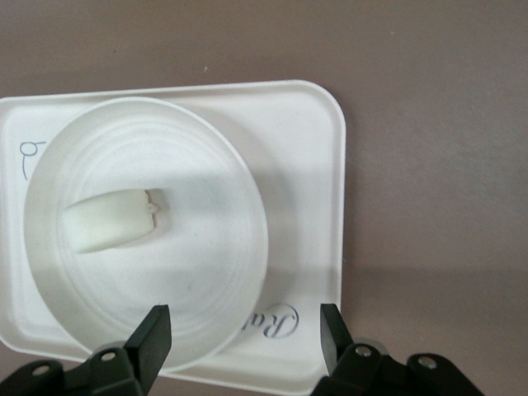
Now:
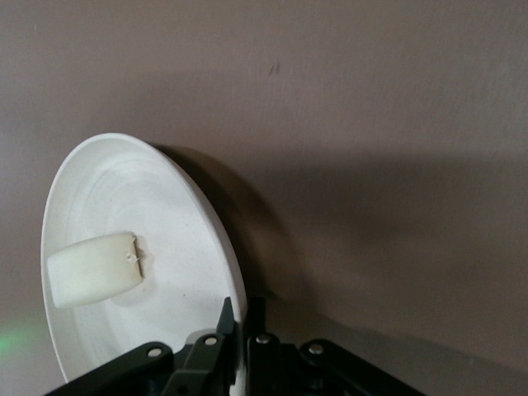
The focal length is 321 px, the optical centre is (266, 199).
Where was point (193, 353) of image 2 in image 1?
on the gripper
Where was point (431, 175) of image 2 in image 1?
out of view
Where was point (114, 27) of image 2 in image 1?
out of view
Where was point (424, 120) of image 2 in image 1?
out of view
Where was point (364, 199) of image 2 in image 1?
out of view
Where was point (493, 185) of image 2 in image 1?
out of view
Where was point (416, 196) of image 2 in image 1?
out of view
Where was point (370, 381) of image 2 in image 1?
on the gripper
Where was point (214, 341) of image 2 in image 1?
on the gripper
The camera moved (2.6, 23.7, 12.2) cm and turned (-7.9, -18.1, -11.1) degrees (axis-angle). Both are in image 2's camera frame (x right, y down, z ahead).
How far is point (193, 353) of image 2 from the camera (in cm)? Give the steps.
Same point in image 1: it moves with the camera, so can't triangulate
Depth ≈ 11.0 cm
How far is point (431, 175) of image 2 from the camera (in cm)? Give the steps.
Same point in image 1: out of view, so can't triangulate
Depth ≈ 12.4 cm
